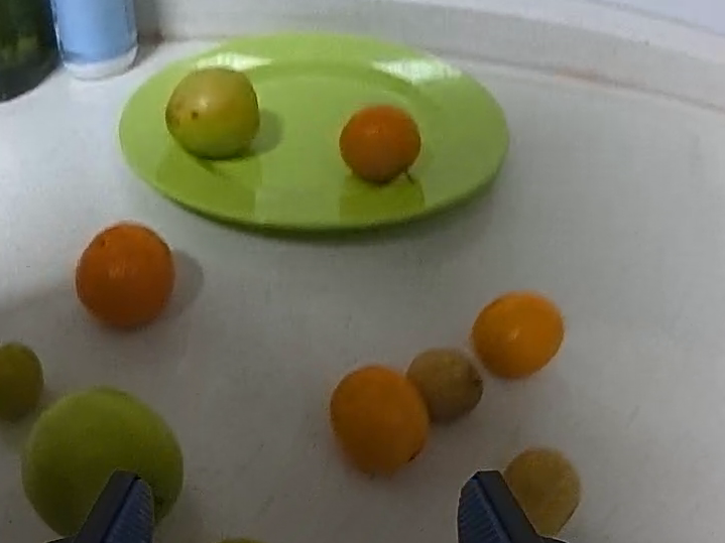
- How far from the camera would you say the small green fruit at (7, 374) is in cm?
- about 20.6 cm
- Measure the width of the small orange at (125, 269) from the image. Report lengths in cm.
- about 4.1 cm
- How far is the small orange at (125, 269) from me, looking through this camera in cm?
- about 23.1 cm
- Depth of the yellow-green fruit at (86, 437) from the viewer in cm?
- about 16.4 cm
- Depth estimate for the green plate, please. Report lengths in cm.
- about 31.3 cm
